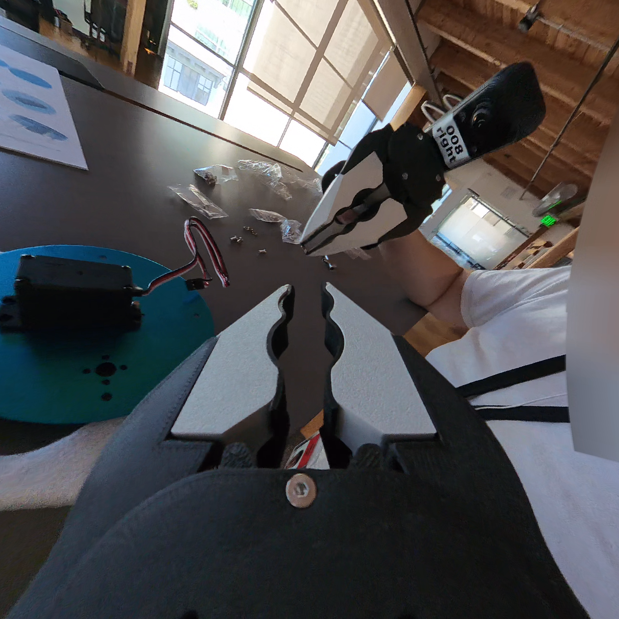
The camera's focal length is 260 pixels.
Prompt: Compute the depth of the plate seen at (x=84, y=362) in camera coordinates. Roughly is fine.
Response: 12 cm

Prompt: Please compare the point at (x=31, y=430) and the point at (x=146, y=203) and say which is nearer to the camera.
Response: The point at (x=31, y=430)

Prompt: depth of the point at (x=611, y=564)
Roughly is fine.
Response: 12 cm

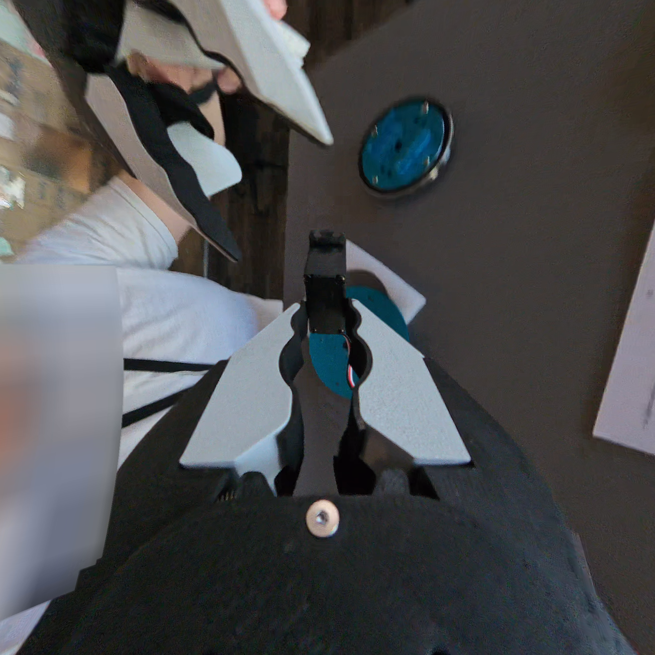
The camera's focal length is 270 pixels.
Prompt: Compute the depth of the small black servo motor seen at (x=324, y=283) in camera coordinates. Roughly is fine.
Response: 13 cm

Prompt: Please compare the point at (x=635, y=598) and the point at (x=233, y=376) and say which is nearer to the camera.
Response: The point at (x=233, y=376)

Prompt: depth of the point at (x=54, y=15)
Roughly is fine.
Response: 11 cm

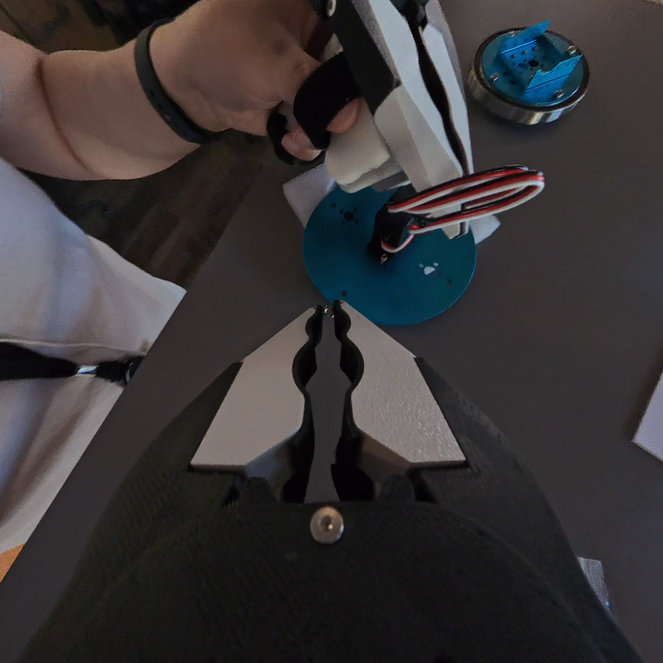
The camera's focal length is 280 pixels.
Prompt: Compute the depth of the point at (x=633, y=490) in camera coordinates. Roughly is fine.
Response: 17 cm

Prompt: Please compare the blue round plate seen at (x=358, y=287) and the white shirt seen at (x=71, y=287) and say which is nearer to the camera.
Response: The blue round plate

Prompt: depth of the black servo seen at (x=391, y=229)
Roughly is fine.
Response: 17 cm

